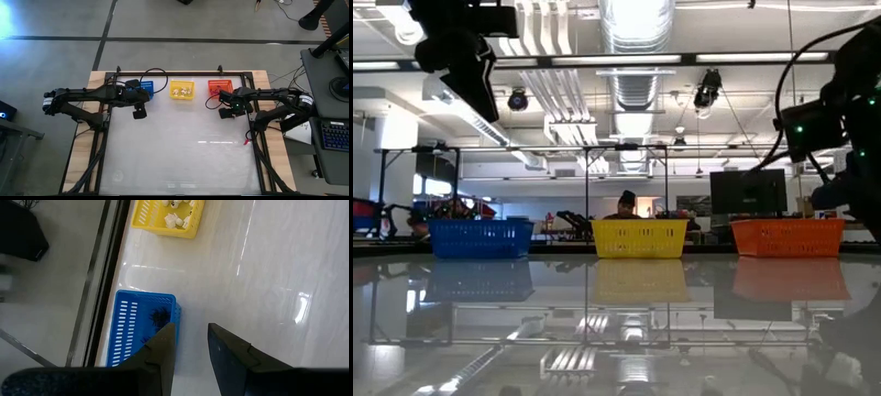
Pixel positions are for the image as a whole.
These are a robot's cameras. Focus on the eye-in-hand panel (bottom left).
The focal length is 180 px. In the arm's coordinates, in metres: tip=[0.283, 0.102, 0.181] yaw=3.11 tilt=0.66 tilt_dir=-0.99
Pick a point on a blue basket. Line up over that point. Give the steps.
Blue basket: at (136, 328)
Going straight down, the gripper lands at: (231, 330)
Gap right in the image ≈ -0.174 m
Gap up in the image ≈ 0.004 m
Image right, in the arm's axes = (cos(yaw), sin(yaw)) = (cos(3.11), sin(3.11)) = (-1.000, 0.032)
Image up, in the arm's axes = (-sin(yaw), cos(yaw)) = (-0.032, -1.000)
Move = gap right · image right + gap up · image up = -0.174 · (-1.000, 0.032) + 0.004 · (-0.032, -1.000) = (0.174, -0.010) m
New position = tip + move = (0.283, 0.102) + (0.174, -0.010) = (0.457, 0.092) m
Distance to move = √(0.174² + (-0.010)²) = 0.174 m
Lined up to begin with (within 0.02 m)? 0.174 ≥ 0.02, so no
